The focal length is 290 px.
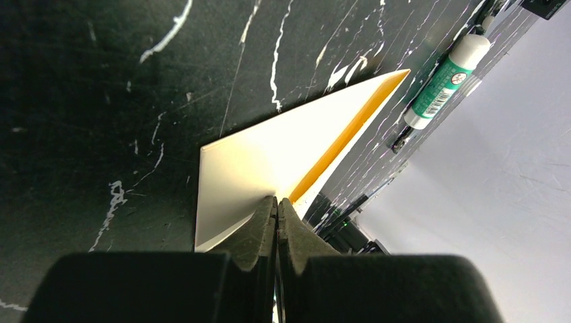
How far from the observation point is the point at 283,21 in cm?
6.5

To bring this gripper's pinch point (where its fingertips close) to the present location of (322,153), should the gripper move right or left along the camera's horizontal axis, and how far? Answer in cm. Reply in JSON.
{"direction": "right", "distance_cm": 2.5}

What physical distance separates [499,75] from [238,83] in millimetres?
628

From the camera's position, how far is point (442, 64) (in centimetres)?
20.4

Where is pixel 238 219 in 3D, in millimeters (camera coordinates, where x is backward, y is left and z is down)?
(-136, 20, 25)

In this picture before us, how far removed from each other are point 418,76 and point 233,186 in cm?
14.6

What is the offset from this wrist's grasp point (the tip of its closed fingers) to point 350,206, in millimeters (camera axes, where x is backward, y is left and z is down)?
(-386, -132, 61)

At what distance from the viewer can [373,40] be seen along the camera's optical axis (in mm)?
103

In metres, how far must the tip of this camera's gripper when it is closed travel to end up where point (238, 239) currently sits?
0.064

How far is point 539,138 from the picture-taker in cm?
51.6

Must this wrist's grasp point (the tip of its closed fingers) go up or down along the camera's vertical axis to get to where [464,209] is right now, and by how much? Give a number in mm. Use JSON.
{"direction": "down", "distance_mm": 85}

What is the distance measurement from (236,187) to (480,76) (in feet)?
1.686

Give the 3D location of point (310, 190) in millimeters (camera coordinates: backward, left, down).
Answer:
(-181, -18, 16)

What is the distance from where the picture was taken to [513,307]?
2.167 ft

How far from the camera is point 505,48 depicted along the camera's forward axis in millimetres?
414

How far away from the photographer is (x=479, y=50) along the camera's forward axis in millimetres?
183

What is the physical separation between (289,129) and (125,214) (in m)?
0.059

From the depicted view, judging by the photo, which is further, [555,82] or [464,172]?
[464,172]

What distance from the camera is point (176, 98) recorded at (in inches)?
2.37

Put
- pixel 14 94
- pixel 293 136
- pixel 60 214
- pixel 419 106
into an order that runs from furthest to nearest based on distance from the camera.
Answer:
pixel 419 106, pixel 293 136, pixel 60 214, pixel 14 94

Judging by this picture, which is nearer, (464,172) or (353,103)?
(353,103)

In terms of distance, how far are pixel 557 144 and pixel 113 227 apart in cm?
68.1

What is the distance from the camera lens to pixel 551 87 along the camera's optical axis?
0.483 metres

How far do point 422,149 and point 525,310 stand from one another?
16.61 inches

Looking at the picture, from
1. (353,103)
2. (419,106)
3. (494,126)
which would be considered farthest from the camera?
(494,126)

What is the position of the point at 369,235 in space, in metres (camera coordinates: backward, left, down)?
(-0.893, -0.274, 0.218)

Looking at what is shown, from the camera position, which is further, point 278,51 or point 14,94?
point 278,51
